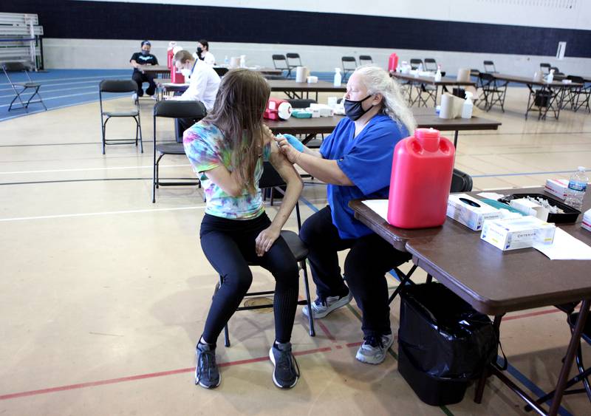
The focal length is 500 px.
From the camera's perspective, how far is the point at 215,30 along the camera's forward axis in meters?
15.5

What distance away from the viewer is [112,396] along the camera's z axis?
2.25 metres

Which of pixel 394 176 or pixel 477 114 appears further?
pixel 477 114

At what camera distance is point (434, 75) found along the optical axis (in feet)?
35.0

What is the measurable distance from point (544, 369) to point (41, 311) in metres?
2.80

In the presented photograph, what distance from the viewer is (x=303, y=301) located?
2.83 m

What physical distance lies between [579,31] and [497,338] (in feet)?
70.7

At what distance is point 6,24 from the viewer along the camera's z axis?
514 inches

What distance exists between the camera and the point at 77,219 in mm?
4297

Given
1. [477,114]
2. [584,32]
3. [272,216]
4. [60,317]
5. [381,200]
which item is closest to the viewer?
[381,200]

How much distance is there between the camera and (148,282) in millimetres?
3283

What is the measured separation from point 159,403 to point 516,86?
19446mm

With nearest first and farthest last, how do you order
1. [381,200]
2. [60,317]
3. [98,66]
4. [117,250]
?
[381,200] → [60,317] → [117,250] → [98,66]

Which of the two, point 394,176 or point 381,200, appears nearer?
point 394,176

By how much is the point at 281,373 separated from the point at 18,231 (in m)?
2.74

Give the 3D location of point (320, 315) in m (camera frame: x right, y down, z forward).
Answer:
(0.15, 0.65, 2.98)

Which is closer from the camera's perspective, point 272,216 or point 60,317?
point 60,317

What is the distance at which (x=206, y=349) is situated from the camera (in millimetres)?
2408

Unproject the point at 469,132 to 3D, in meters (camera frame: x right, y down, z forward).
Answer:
(3.25, -1.41, 9.30)

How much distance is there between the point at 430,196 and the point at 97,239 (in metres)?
2.85

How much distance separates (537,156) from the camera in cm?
746

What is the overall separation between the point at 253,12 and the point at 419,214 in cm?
1514

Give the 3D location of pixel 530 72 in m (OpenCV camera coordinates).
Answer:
(9.39, -5.44, 19.94)
